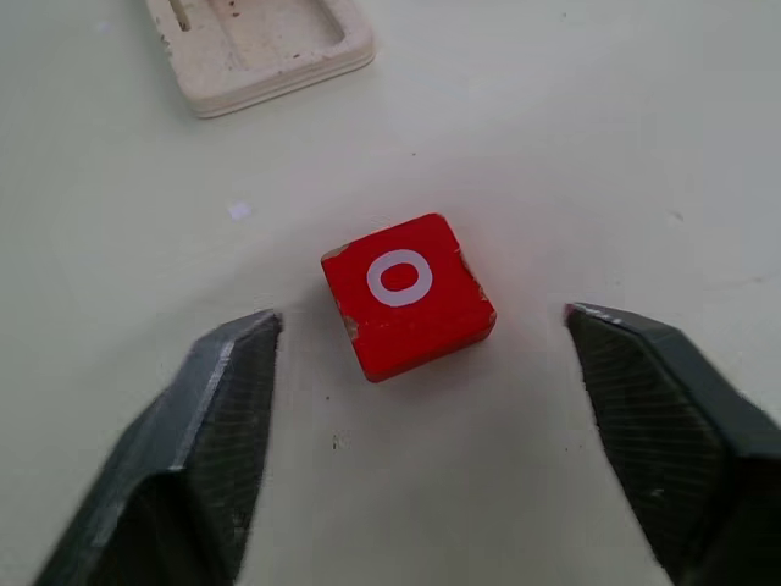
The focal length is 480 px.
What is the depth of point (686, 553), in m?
0.065
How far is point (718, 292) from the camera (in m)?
0.113
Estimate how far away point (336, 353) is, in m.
0.115
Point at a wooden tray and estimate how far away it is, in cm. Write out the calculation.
Position in the image: (239, 54)
Endpoints: (170, 58), (371, 58)
Apparent size = 371 − 170 = 201 px
Physical size ≈ 6.4 cm
Depth = focal length × physical size / apparent size = 480 × 6.4 / 201 = 15.3 cm
